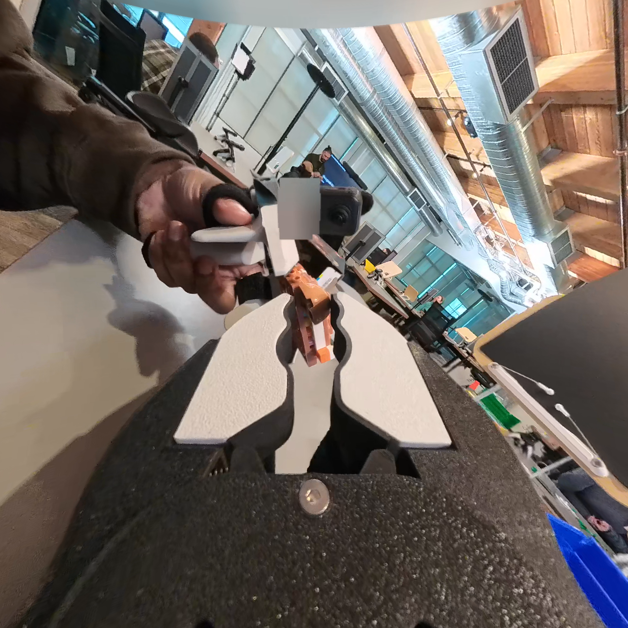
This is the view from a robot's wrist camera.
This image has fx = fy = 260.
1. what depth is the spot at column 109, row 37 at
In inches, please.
57.8in
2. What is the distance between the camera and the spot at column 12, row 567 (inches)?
3.8in
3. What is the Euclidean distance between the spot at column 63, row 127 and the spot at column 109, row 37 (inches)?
82.7in
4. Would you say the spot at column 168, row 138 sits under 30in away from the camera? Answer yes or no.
yes
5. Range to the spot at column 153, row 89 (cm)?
152.8cm
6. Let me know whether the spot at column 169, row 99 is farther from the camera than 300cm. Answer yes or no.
no
